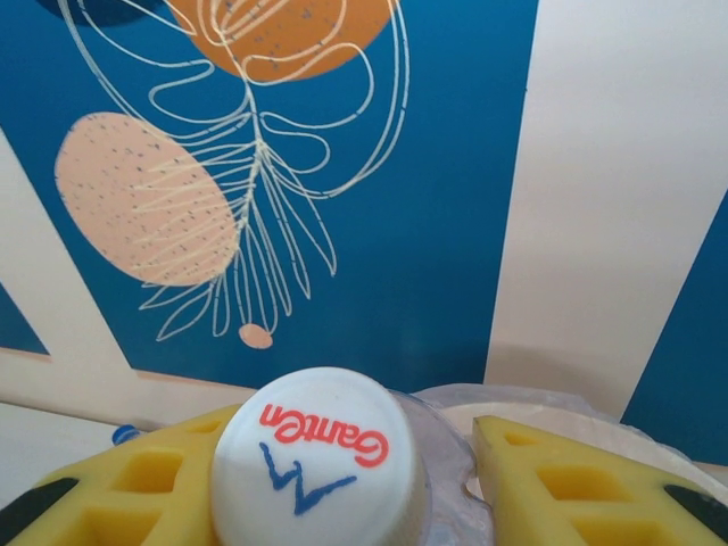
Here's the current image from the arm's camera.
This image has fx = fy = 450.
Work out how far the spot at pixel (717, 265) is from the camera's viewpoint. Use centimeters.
about 29.6cm
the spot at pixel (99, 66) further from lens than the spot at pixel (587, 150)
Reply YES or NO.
YES
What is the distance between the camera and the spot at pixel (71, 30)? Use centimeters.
about 30.6cm
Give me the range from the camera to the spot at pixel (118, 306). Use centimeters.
about 48.1cm
